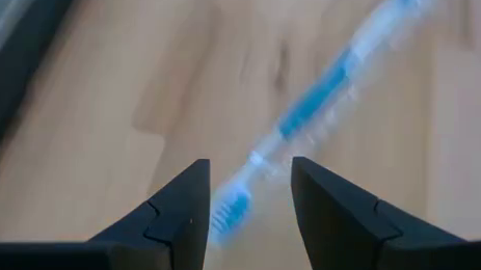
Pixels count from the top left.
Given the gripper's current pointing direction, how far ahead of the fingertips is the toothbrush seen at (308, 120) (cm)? 7.1cm
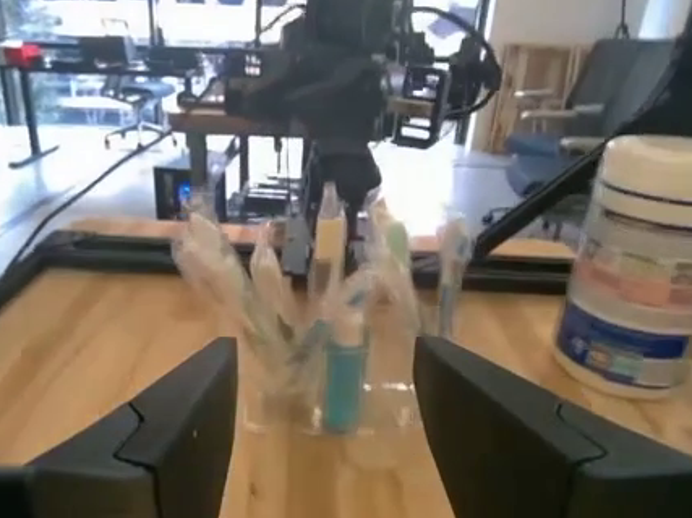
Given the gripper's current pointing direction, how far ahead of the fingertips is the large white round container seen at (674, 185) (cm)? 28.5cm
